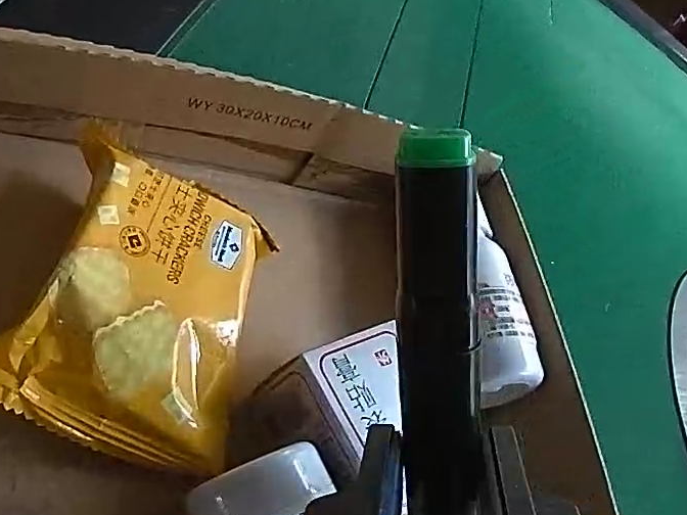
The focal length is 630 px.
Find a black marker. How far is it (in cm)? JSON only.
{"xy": [439, 296], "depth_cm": 10.6}
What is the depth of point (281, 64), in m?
0.259
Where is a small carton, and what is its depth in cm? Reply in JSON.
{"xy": [331, 388], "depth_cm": 14.7}
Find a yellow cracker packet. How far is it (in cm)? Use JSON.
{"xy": [127, 317], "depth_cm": 13.0}
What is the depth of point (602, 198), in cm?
36.1
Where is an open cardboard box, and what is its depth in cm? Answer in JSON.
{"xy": [137, 102], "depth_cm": 16.4}
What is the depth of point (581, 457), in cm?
20.0
